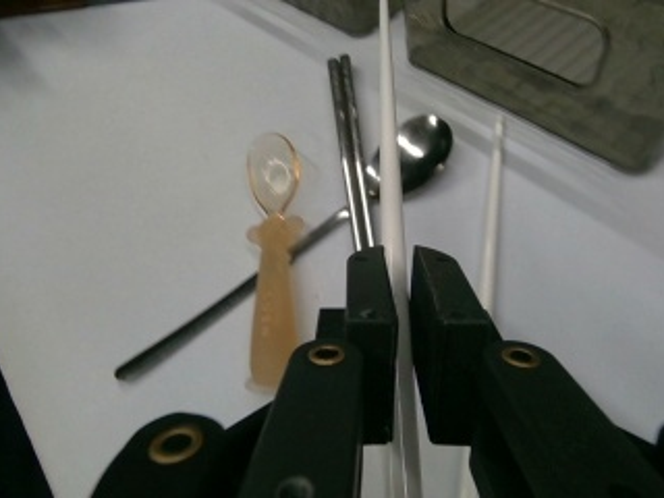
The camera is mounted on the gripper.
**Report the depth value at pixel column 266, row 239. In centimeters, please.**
Approximately 20.5 cm.

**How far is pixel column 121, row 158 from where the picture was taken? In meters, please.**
Roughly 0.273 m from the viewpoint.

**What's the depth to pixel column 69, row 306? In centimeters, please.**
Looks like 21.9 cm.

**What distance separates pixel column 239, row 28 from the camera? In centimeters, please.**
It's 32.9 cm away.

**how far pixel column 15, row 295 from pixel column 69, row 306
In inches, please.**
About 1.4 in apart.

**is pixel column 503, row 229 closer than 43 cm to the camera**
Yes.

